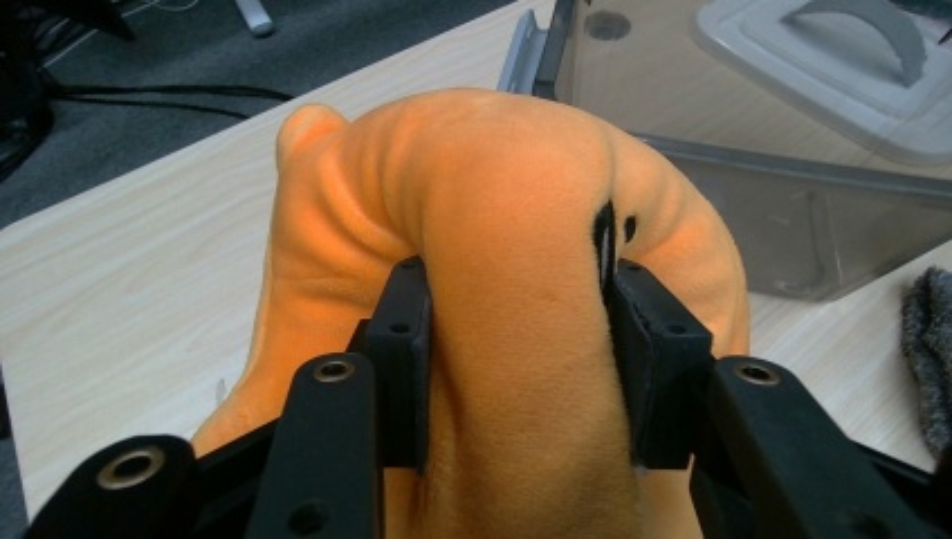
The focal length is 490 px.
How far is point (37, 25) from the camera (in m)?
1.562
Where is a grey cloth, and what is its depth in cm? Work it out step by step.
Pixel: (926, 304)
Endpoints: (926, 272), (926, 441)
Size in pixels = 441 - 272 = 169 px
Physical size ≈ 10.4 cm
Distance from the camera = focal length * physical size / size in pixels = 490 * 10.4 / 169 = 30.2 cm
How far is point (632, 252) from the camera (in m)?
0.110
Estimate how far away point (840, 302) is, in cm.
31.7
